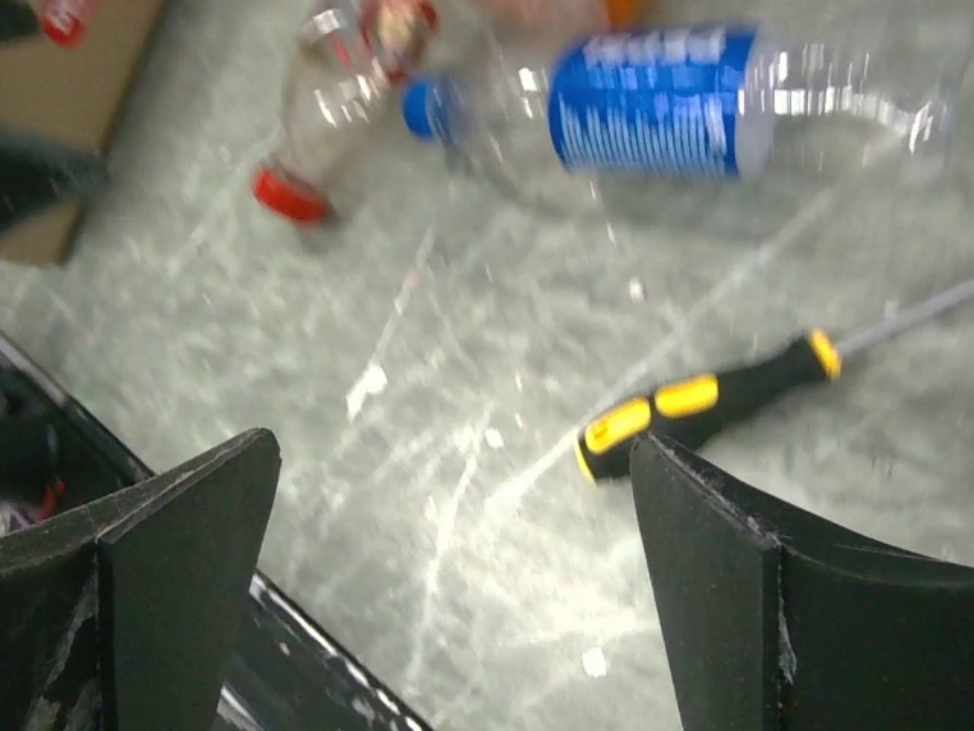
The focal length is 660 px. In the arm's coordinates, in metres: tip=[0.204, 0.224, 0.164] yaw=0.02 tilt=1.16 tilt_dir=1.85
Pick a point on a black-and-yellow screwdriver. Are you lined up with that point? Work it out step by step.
Black-and-yellow screwdriver: pixel (699, 404)
Where the gripper would land if it went straight down: (650, 475)
Offset right in the picture: about 0.026 m
Offset up in the picture: about 0.024 m
Picture right, in the arm's axes = (cos(yaw), sin(yaw)) = (cos(0.02), sin(0.02)) = (1.000, 0.020)
Picture up, in the arm's axes = (-sin(yaw), cos(yaw)) = (-0.020, 1.000)
Move = offset right * picture right + offset up * picture up = 0.026 * (1.000, 0.020) + 0.024 * (-0.020, 1.000) = (0.026, 0.025) m
Goal = tip + move = (0.204, 0.224) + (0.026, 0.025) = (0.230, 0.249) m
Distance to move = sqrt(0.026^2 + 0.025^2) = 0.036 m
Lined up (within 0.02 m)? 0.036 >= 0.02, so no
